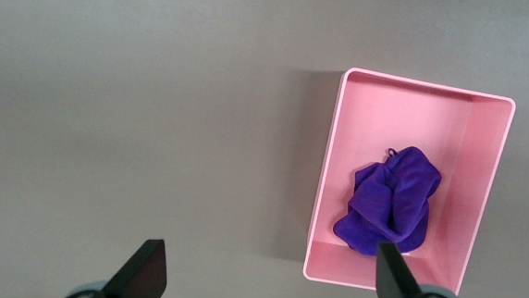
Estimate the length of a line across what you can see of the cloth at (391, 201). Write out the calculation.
True span ≈ 19.5 cm
Edges: (370, 254), (414, 147)
Span in the image = √((414 - 370)² + (254 - 147)²) = 116 px
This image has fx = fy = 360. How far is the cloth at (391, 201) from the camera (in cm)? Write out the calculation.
Distance = focal length · true span / span in the image = 360 · 19.5 / 116 = 60.5 cm
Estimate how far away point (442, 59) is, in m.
0.574
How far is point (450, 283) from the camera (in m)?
0.559
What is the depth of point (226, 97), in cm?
58.2
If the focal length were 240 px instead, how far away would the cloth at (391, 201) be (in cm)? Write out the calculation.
Distance = focal length · true span / span in the image = 240 · 19.5 / 116 = 40.3 cm
